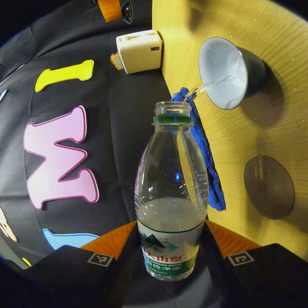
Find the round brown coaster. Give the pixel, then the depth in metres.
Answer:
(268,187), 0.139 metres

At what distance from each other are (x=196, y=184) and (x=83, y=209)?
15.97 inches

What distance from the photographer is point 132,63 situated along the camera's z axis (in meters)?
0.442

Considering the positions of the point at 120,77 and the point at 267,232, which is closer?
the point at 267,232

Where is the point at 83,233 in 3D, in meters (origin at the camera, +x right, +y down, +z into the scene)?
(-0.229, 0.279, 0.354)

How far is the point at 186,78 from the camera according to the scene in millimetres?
344

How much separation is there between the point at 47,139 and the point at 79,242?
15.72 inches

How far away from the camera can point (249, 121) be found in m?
0.153

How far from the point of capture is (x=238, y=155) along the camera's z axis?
0.654 feet

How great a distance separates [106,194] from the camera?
1.287 feet

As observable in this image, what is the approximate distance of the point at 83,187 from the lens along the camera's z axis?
382mm

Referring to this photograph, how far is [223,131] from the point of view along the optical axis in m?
0.226

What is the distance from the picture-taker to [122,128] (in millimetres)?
448

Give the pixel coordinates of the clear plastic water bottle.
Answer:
[170,194]

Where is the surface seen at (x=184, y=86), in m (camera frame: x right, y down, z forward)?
(0.086, -0.228, 0.383)

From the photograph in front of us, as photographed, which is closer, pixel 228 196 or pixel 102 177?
pixel 228 196

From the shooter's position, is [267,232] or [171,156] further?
[267,232]

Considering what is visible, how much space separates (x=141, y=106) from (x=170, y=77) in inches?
6.51

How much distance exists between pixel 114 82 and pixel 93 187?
1.432 feet
